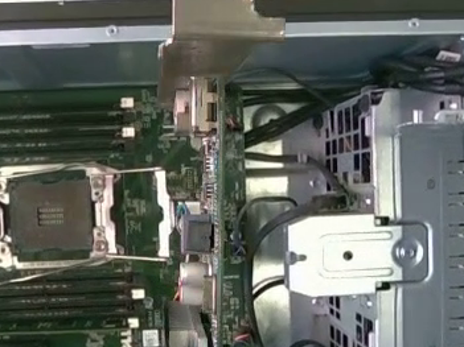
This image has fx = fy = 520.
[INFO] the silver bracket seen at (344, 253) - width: 48 millimetres
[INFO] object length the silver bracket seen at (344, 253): 84 millimetres
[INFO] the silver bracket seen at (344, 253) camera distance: 311 millimetres
